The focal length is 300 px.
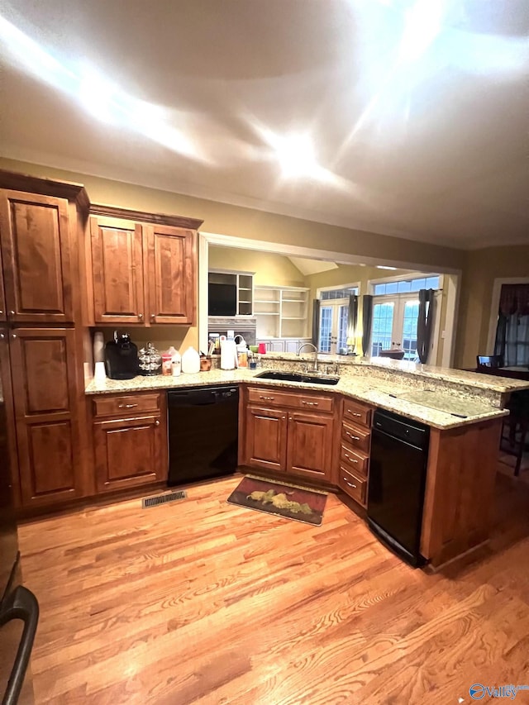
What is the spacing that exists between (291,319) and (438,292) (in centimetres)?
387

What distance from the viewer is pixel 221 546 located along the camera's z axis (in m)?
1.97

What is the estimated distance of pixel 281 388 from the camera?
2.66m

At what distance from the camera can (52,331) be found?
6.84 ft

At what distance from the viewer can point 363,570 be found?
1817 millimetres

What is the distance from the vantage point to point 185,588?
65.8 inches

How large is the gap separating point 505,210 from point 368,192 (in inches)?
66.7

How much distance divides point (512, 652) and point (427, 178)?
10.4ft

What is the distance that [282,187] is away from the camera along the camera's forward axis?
9.41 feet

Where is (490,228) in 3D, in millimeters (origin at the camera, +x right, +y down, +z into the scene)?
(3018, -1655, 3988)

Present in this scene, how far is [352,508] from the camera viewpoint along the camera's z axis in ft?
7.91

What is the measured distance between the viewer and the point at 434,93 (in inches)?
63.8

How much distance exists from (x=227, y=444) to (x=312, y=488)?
2.81 ft

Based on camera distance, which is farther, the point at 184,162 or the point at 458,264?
the point at 458,264

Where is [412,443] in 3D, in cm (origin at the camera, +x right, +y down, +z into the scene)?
(90, 55, 182)

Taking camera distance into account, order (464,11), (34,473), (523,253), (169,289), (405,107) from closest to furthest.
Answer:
1. (464,11)
2. (405,107)
3. (34,473)
4. (169,289)
5. (523,253)

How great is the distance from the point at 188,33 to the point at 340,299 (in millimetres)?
6422

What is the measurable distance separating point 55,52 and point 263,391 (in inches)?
95.1

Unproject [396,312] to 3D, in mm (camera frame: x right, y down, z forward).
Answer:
(2661, -801, 6031)

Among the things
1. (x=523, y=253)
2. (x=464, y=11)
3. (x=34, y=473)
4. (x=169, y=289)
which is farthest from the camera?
(x=523, y=253)

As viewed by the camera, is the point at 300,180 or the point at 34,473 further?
the point at 300,180

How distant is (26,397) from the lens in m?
2.05

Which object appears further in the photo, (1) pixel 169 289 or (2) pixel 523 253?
(2) pixel 523 253
